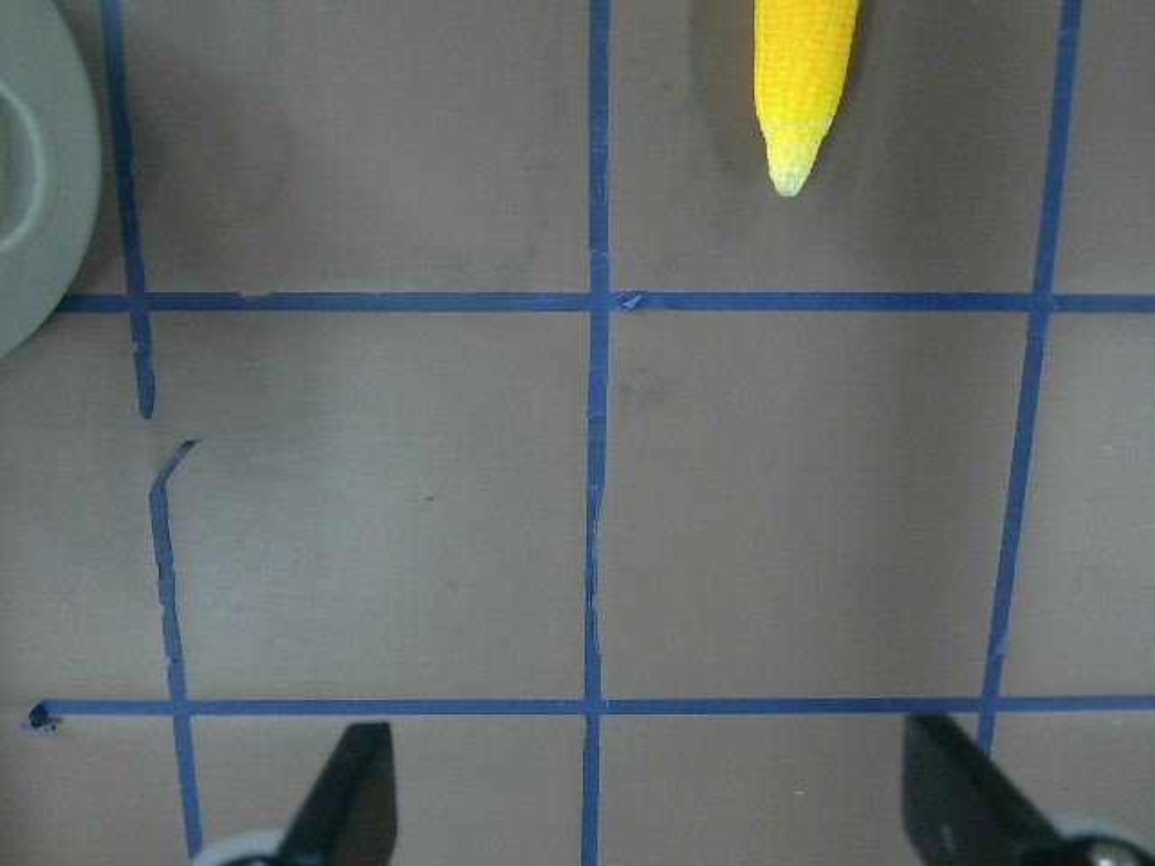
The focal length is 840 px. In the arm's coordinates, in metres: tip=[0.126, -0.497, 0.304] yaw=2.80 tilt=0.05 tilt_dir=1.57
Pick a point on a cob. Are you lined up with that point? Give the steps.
Cob: pixel (803, 36)
Going straight down, the gripper lands at: (597, 455)
Gap right in the picture: about 0.096 m
Gap up in the picture: about 0.199 m
Picture right, in the arm's axes = (cos(yaw), sin(yaw)) = (cos(2.80), sin(2.80)) = (-0.942, 0.335)
Picture up, in the arm's axes = (-sin(yaw), cos(yaw)) = (-0.335, -0.942)
Move = gap right * picture right + gap up * picture up = 0.096 * (-0.942, 0.335) + 0.199 * (-0.335, -0.942) = (-0.157, -0.155) m
New position = tip + move = (0.126, -0.497) + (-0.157, -0.155) = (-0.031, -0.652) m
Distance to move = sqrt((-0.157)^2 + (-0.155)^2) = 0.221 m
Lined up (within 0.02 m)? 0.221 >= 0.02, so no
